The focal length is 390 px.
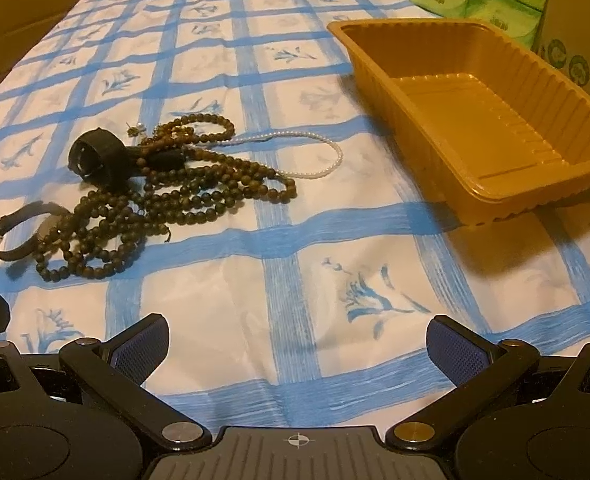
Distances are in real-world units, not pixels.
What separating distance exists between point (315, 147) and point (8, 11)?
7.278ft

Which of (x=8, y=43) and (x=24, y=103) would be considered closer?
(x=24, y=103)

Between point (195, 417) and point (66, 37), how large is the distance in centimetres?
72.0

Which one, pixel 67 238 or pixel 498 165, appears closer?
pixel 67 238

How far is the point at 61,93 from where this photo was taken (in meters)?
0.434

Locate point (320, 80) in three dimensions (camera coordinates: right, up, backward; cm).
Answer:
(2.8, 17.7, -41.5)

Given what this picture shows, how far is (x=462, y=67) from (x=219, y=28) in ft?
1.170

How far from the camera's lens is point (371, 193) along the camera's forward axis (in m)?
0.300

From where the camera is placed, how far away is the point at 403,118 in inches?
11.49

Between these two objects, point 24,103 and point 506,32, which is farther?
point 506,32

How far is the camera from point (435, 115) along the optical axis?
0.366m

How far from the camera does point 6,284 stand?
249 mm

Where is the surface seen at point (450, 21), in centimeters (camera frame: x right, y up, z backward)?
(18.5, 25.7, -39.0)

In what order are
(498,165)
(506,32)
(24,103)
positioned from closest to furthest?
(498,165), (24,103), (506,32)

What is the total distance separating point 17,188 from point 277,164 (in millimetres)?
263

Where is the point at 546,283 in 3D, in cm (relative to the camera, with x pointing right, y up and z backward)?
(17.8, -3.3, -23.8)

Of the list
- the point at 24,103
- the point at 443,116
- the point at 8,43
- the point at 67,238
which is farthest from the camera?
the point at 8,43

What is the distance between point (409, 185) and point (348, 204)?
0.055 m

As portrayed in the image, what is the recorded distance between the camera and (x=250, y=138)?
0.345 m

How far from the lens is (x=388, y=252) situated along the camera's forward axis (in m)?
0.264

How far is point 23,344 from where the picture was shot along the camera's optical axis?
218 millimetres

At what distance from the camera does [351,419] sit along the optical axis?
195 mm

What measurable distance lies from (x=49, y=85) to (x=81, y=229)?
331mm
